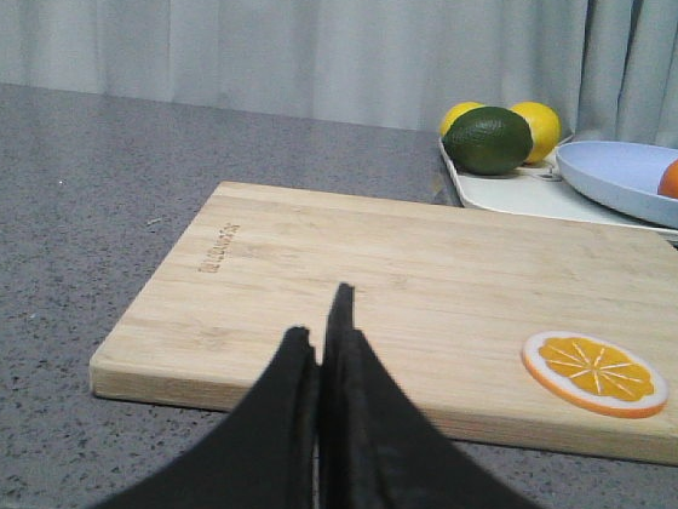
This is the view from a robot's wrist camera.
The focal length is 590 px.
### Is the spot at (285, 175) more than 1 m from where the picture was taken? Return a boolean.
False

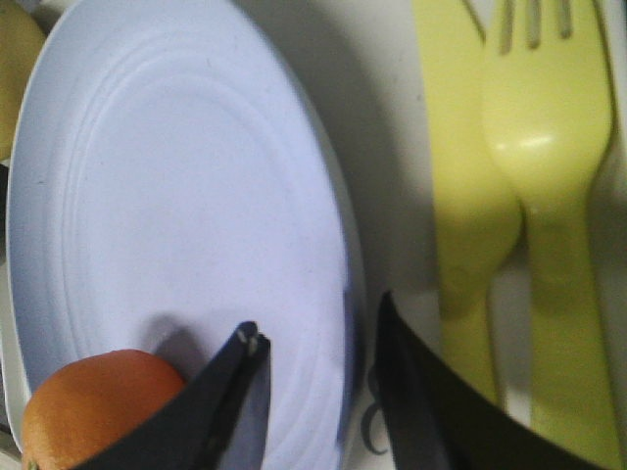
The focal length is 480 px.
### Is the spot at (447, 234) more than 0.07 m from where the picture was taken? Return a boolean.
True

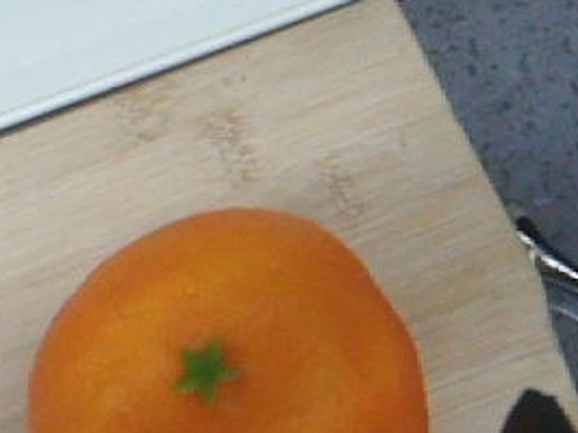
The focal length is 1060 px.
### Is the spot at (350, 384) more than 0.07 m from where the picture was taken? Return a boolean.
True

